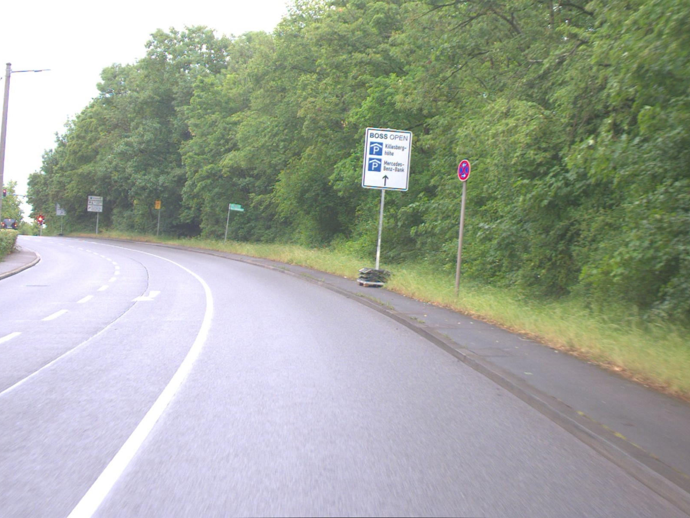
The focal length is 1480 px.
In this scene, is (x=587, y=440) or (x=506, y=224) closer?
(x=587, y=440)

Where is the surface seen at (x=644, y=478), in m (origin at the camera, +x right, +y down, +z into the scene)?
(1.85, 1.35, 9.13)

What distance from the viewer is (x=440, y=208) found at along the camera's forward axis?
46402mm

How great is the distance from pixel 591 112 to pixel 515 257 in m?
8.26

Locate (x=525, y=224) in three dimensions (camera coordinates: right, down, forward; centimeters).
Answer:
(414, -79, 3391)

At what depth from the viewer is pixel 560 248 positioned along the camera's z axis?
30.9m

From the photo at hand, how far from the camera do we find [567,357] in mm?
17513

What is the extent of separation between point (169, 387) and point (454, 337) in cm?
689

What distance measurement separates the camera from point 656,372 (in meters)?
14.8

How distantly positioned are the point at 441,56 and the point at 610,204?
14.7m

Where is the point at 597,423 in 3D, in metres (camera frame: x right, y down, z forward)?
(1.92, 1.24, 11.22)

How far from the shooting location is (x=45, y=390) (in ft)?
46.1

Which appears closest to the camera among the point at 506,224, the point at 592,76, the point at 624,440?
the point at 624,440

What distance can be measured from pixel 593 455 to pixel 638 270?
41.4ft

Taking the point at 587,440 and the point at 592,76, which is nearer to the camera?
the point at 587,440

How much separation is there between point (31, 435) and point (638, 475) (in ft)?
14.8

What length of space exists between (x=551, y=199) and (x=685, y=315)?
31.0ft

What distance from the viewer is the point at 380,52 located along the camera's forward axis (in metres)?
51.7

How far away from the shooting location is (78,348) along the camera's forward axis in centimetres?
1966

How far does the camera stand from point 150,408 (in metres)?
12.8

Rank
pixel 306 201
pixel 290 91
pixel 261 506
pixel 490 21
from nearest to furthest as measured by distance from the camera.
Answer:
pixel 261 506
pixel 490 21
pixel 290 91
pixel 306 201

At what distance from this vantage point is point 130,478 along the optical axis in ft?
30.4

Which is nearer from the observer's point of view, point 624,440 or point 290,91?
point 624,440
